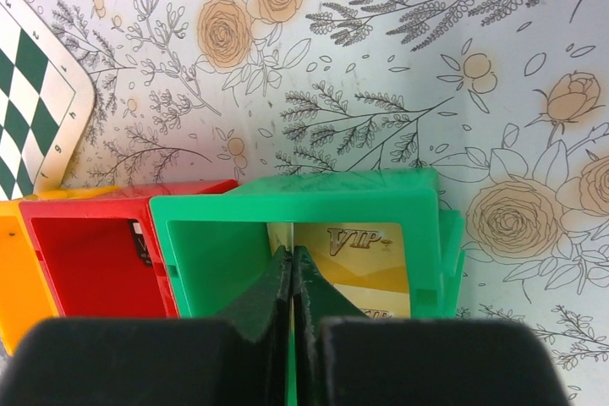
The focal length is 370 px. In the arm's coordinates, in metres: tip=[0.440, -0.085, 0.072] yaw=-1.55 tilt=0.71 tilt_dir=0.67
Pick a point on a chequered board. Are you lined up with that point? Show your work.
Chequered board: pixel (13, 93)
Spot straight below the gripper: (349, 205)
Error right in the picture ≈ -0.319 m
Error up in the picture ≈ 0.060 m
Picture right, in the arm's axes = (cos(yaw), sin(yaw)) = (cos(-1.55), sin(-1.55)) = (0.021, -1.000)
Picture up, in the arm's axes = (-sin(yaw), cos(yaw)) = (1.000, 0.021)
Move = error right × picture right + error up × picture up = -0.319 × (0.021, -1.000) + 0.060 × (1.000, 0.021) = (0.053, 0.320) m
Target = tip + move = (0.440, -0.085) + (0.053, 0.320) = (0.493, 0.235) m
Length of the move = √(0.053² + 0.320²) = 0.324 m
Lined up (within 0.02 m)? 0.324 ≥ 0.02, so no
